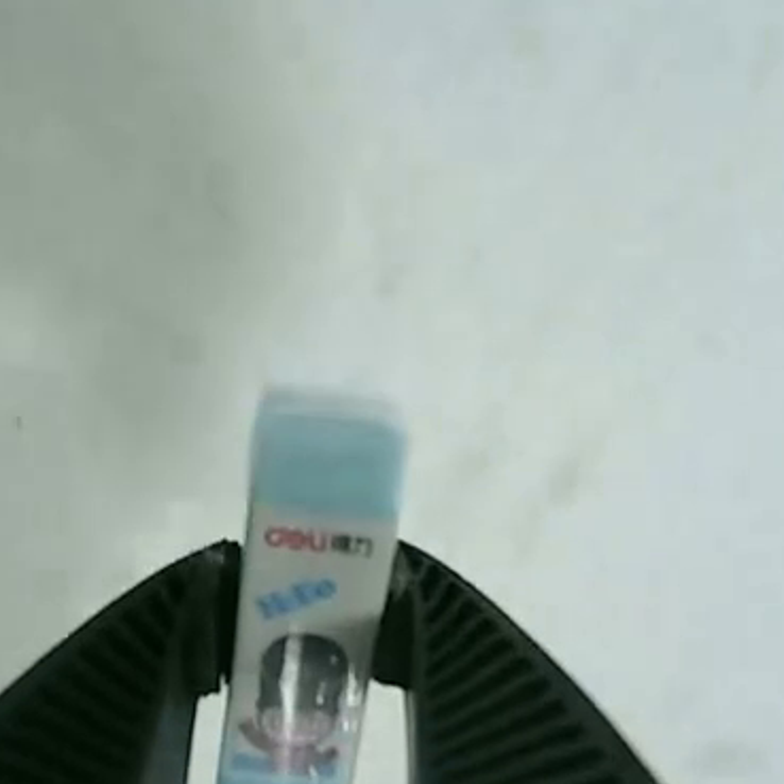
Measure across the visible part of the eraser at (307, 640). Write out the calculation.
Actual size ≈ 1.7 cm
Edge pixels: (236, 633), (372, 647)
Size in pixels = sqrt((372 - 236)^2 + (647 - 633)^2) = 137 px
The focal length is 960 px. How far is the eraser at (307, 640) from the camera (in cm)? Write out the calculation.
Distance = focal length * actual size / size in pixels = 960 * 1.7 / 137 = 11.9 cm
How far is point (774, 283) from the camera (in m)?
0.187
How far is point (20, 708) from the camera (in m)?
0.099
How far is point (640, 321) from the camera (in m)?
0.185
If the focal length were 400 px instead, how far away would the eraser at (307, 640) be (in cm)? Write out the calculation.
Distance = focal length * actual size / size in pixels = 400 * 1.7 / 137 = 5.0 cm
